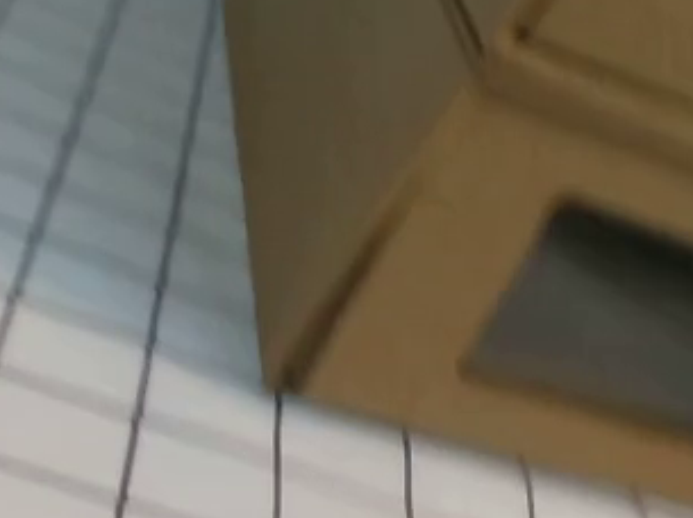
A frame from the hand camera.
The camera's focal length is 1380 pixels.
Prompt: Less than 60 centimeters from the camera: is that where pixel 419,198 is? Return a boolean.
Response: True

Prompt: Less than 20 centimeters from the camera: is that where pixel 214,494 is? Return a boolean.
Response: False

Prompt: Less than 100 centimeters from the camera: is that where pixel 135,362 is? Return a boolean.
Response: True

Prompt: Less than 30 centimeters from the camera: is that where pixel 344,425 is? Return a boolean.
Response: False

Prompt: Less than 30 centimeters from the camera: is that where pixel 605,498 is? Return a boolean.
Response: False

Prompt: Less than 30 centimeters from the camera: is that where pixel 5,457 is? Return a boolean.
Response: False

